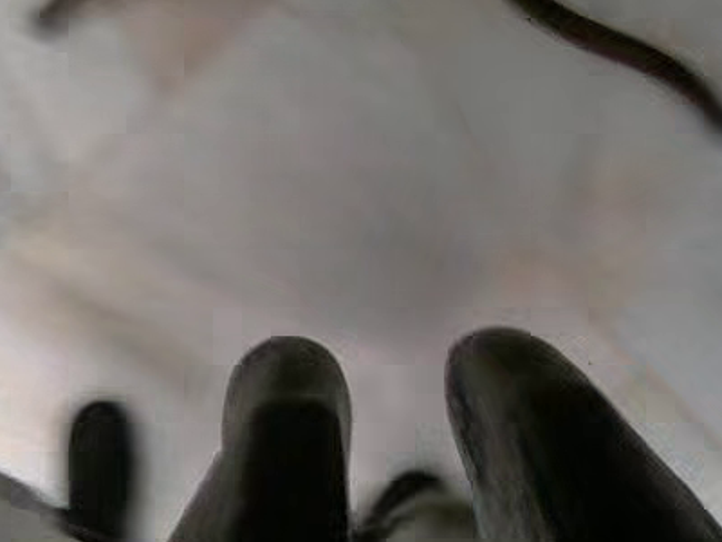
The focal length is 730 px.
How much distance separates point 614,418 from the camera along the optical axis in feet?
0.252

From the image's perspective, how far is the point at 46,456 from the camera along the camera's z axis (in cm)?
61.7

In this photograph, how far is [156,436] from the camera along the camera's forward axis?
2.040ft

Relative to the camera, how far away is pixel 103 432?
60.5 centimetres

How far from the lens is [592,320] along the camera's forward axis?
0.652 meters

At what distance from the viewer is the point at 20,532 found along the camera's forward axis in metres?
0.402

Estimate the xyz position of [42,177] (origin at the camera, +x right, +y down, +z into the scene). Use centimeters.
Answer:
(-29.3, -8.6, 65.6)

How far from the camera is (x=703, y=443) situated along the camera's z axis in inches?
25.33

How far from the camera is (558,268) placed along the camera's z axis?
0.658 m

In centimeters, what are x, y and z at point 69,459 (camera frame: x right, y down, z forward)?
(-25.6, 16.5, 61.0)

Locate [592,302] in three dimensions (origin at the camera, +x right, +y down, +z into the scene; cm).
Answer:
(20.1, 2.9, 65.5)

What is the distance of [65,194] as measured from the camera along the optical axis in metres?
0.653
